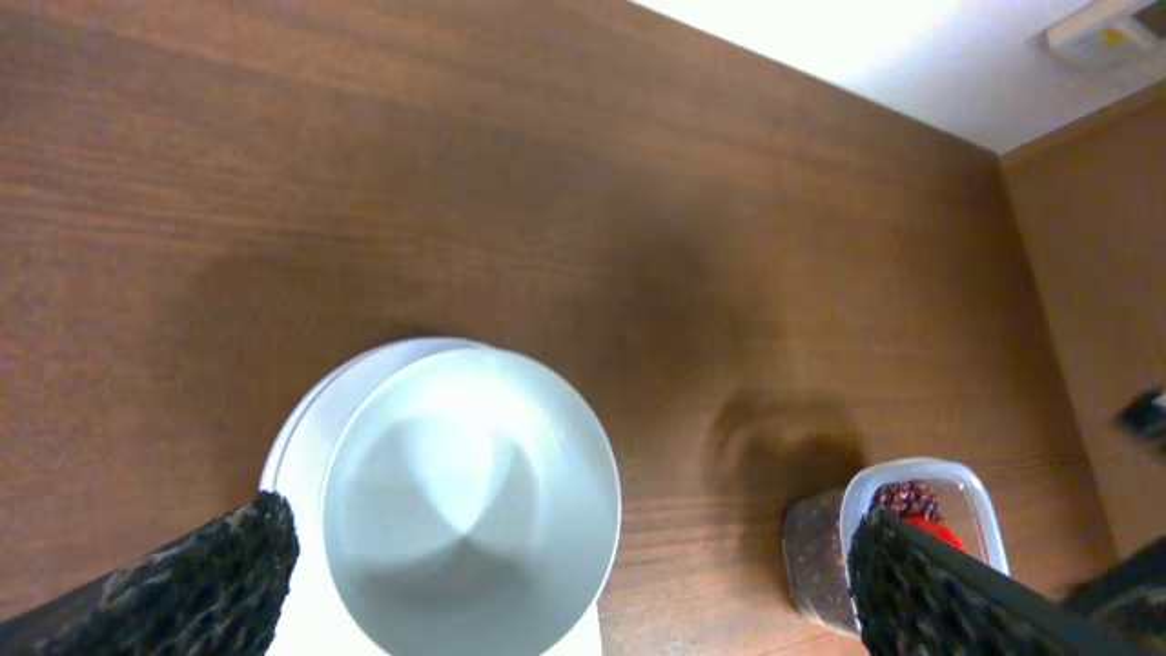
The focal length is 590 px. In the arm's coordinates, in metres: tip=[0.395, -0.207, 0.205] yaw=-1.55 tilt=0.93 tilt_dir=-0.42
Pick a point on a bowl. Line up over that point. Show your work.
Bowl: at (470, 503)
Spot straight below the gripper: (364, 541)
Gap right in the image ≈ 0.044 m
Gap up in the image ≈ 0.017 m
Image right, in the arm's axes = (cos(yaw), sin(yaw)) = (cos(-1.55), sin(-1.55)) = (0.021, -1.000)
Image up, in the arm's axes = (-sin(yaw), cos(yaw)) = (1.000, 0.021)
Move = gap right × image right + gap up × image up = 0.044 × (0.021, -1.000) + 0.017 × (1.000, 0.021) = (0.018, -0.044) m
Target = tip + move = (0.395, -0.207) + (0.018, -0.044) = (0.413, -0.251) m
Length of the move = √(0.018² + (-0.044)²) = 0.048 m
Lined up already (within 0.02 m)? 0.048 ≥ 0.02, so no
